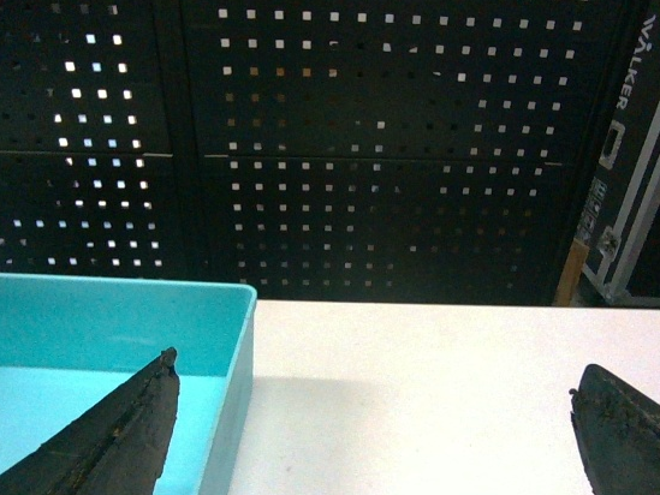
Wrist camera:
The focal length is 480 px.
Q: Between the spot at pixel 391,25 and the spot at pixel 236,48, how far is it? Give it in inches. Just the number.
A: 8.4
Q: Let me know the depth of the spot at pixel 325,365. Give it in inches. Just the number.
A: 18.2
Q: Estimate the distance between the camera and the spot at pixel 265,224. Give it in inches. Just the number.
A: 31.6
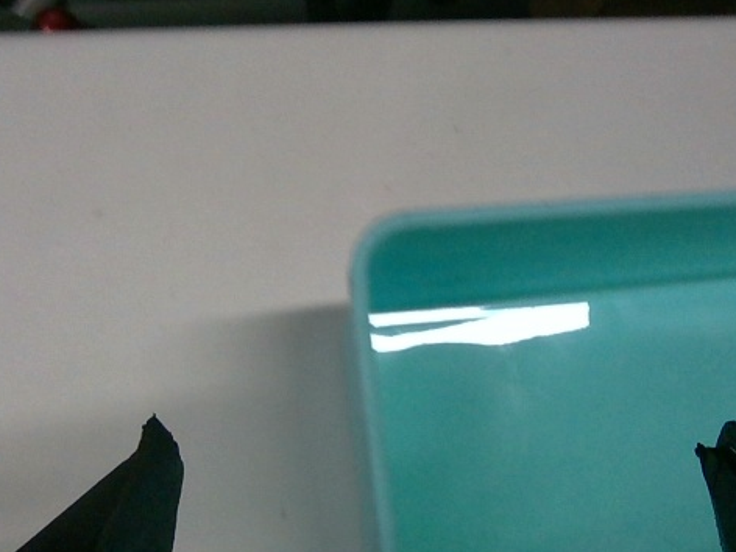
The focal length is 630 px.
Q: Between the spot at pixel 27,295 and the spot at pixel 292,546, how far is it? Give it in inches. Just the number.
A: 4.9
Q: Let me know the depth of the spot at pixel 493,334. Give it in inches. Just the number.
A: 9.3
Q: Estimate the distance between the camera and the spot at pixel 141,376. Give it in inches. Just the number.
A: 8.6
